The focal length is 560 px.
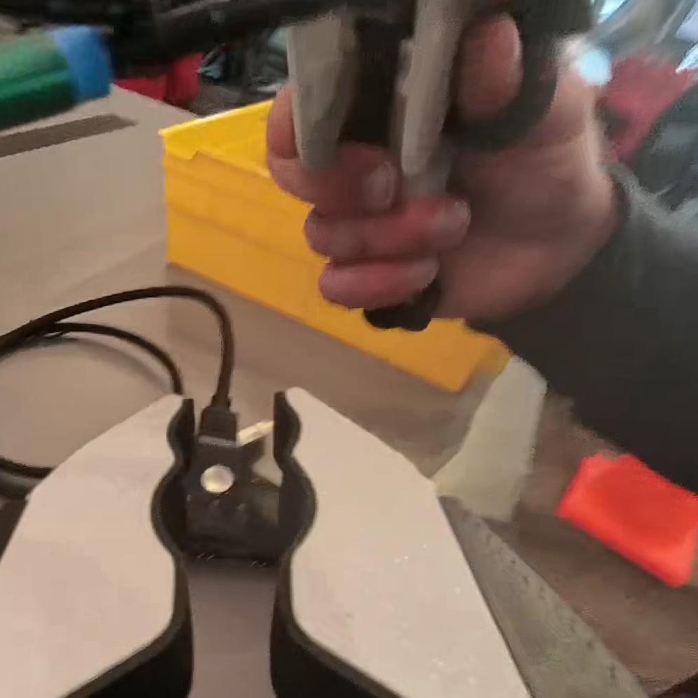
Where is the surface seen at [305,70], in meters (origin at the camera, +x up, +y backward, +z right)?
(0.078, -0.181, -0.016)

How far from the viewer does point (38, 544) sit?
0.072 m

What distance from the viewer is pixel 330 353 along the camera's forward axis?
0.443m

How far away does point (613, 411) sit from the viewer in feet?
1.049

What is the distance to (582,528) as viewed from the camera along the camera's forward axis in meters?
1.458

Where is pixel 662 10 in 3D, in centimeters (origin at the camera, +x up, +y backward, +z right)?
(146.5, -323.3, 133.9)

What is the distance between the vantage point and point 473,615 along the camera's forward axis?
7.3 cm

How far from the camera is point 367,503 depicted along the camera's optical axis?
9.1 cm

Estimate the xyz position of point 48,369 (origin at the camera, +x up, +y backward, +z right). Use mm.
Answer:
(-13, -326, -191)

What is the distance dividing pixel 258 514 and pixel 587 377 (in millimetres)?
177

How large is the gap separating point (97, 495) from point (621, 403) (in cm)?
29.0

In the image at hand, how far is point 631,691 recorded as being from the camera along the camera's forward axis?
2.62 inches

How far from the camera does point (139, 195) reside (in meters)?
0.582

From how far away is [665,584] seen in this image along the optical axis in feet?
4.620
